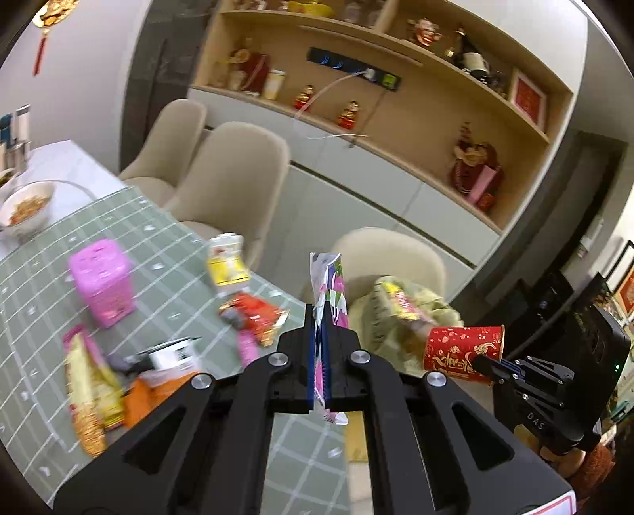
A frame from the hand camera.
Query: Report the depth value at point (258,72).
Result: 105.7 centimeters
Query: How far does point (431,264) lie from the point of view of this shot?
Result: 54.9 centimeters
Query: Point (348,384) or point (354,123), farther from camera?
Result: Point (354,123)
